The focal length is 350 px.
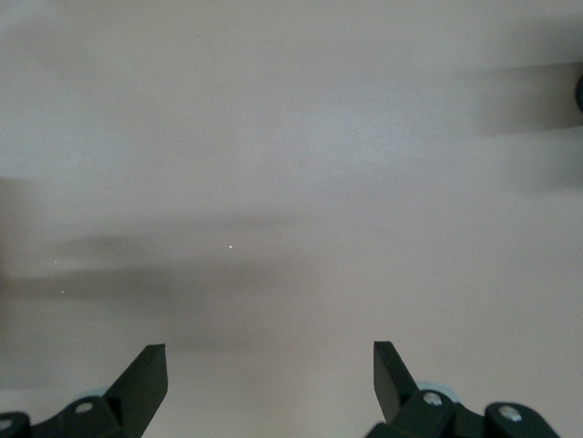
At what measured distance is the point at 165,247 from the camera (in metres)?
0.601

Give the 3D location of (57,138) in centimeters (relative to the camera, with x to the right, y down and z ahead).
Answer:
(-39.2, -13.6, 58.1)

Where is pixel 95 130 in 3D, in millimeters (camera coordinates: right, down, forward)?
(-327, -147, 576)

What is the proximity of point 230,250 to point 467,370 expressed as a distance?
1.522 feet

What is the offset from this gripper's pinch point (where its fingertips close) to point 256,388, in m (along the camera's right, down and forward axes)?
(-0.057, 0.242, 0.469)

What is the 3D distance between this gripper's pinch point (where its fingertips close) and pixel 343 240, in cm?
43.5

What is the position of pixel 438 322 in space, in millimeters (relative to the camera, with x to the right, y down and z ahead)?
(249, 175, 603)

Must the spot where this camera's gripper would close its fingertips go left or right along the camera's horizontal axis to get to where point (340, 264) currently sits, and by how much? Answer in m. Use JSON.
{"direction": "right", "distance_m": 0.089}

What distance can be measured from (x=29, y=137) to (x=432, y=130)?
0.661 meters

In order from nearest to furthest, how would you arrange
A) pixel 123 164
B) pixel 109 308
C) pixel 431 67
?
pixel 431 67, pixel 123 164, pixel 109 308

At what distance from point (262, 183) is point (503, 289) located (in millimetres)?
441

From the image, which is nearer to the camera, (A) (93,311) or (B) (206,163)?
(B) (206,163)

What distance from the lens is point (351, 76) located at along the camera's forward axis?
1.805 feet

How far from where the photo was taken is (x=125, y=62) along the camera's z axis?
0.559 meters

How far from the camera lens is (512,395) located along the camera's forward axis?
0.617 m

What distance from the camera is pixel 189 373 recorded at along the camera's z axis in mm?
633

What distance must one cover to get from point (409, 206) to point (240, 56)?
1.184 ft

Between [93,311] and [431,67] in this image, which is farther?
[93,311]

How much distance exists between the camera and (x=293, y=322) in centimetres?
61.2

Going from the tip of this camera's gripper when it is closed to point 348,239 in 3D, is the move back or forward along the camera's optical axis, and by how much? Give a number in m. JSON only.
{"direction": "forward", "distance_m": 0.424}

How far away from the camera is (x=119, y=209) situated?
59.4cm

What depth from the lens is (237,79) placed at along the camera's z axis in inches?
21.93

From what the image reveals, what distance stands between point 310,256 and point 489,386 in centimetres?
39.4

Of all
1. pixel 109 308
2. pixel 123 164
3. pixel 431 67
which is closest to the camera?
pixel 431 67

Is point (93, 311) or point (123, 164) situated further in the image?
point (93, 311)

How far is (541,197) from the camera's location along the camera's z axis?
0.566 meters

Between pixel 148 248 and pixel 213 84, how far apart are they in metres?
0.294
